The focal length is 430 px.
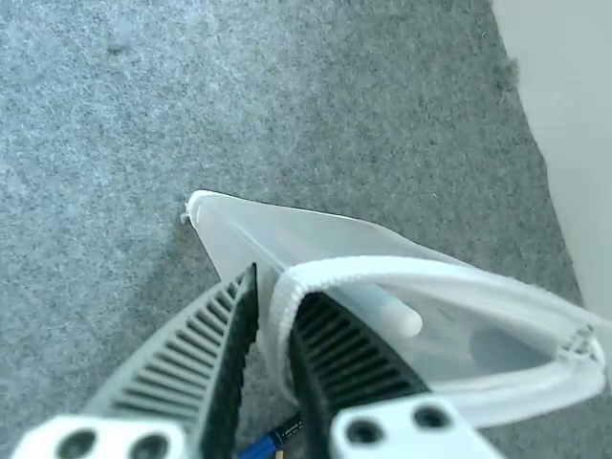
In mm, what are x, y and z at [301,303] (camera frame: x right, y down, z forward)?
(-1, 19, 117)

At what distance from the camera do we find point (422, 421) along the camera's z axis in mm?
79

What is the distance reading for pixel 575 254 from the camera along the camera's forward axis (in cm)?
43.0

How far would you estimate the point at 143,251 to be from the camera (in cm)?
27.6

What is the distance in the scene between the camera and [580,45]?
0.390 metres

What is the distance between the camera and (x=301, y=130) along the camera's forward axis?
12.93 inches

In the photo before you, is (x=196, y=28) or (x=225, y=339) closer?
(x=225, y=339)

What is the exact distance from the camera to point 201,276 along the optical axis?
0.285 m

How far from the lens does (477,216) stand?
15.35 inches

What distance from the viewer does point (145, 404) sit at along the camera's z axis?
82 mm

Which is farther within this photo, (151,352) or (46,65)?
(46,65)

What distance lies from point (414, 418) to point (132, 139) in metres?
0.257

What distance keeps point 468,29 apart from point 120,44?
0.309 m

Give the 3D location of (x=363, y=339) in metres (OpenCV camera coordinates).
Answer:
(0.014, 0.025, 0.100)

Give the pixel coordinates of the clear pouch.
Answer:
(429, 286)

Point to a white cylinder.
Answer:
(388, 308)

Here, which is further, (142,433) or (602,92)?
(602,92)

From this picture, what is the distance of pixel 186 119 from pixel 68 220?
9.9cm

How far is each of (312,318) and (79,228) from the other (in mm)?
207
